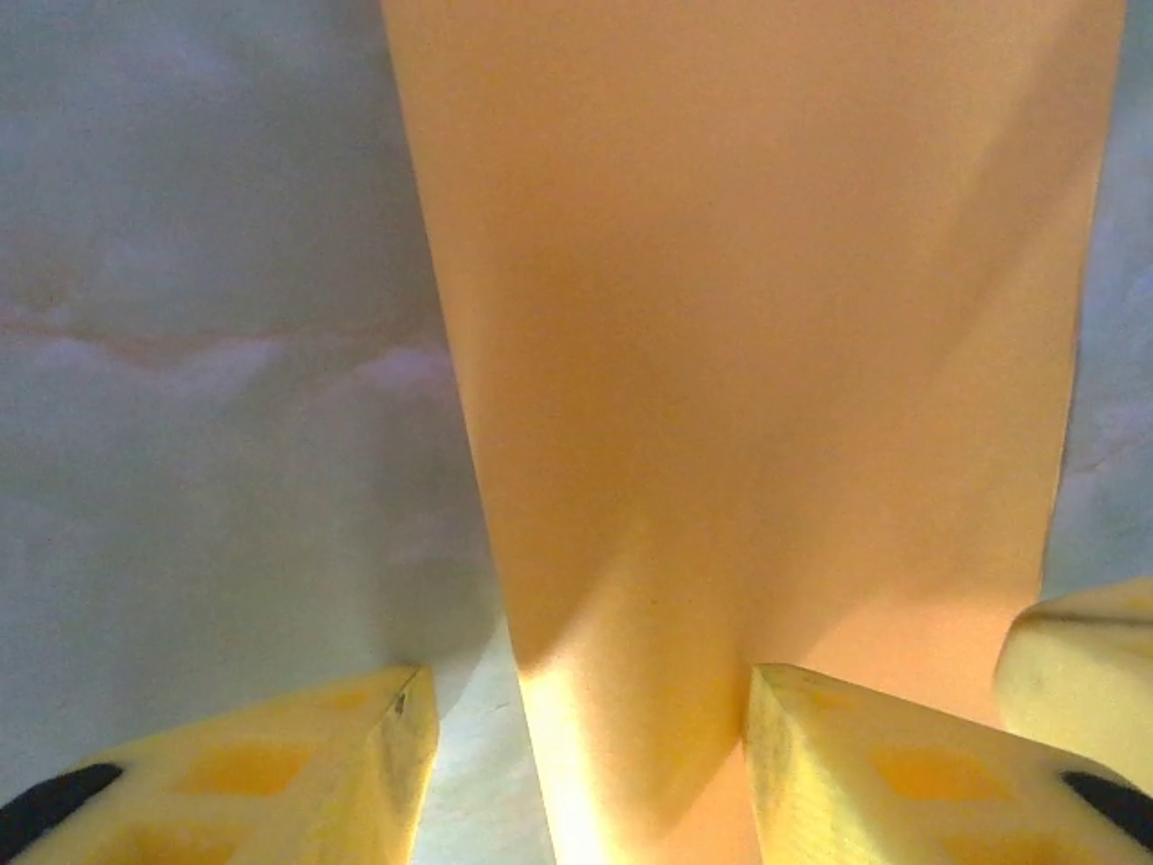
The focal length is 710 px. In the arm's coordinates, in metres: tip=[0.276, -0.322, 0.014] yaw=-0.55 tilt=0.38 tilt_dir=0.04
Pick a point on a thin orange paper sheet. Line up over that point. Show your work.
Thin orange paper sheet: pixel (759, 244)
Going straight down, the gripper lands at: (584, 652)
Offset right in the image ≈ 0.023 m
Offset up in the image ≈ 0.053 m
Image right, in the arm's axes = (cos(yaw), sin(yaw)) = (cos(-0.55), sin(-0.55)) = (0.853, -0.523)
Image up, in the arm's axes = (-sin(yaw), cos(yaw)) = (0.523, 0.853)
Move = offset right * image right + offset up * image up = 0.023 * (0.853, -0.523) + 0.053 * (0.523, 0.853) = (0.047, 0.033) m
Goal = tip + move = (0.276, -0.322) + (0.047, 0.033) = (0.323, -0.289) m
Distance to move = sqrt(0.047^2 + 0.033^2) = 0.057 m
Lined up before the move (within 0.02 m)? 0.057 >= 0.02, so no
